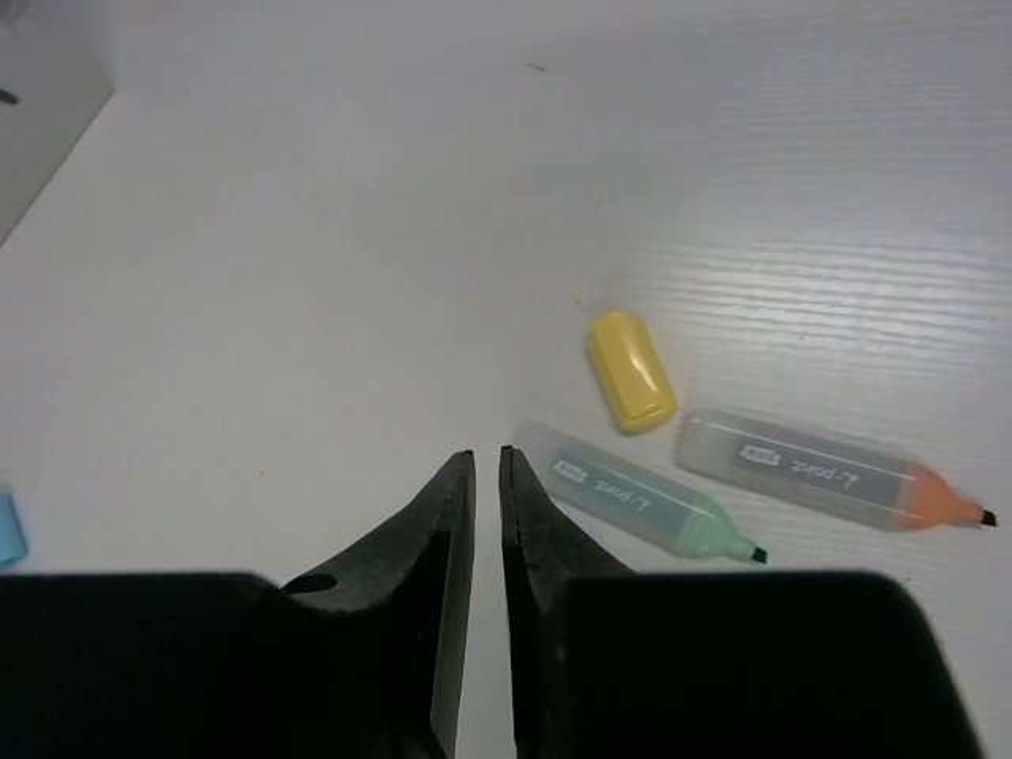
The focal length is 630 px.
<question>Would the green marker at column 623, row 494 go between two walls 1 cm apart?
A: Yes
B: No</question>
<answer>B: No</answer>
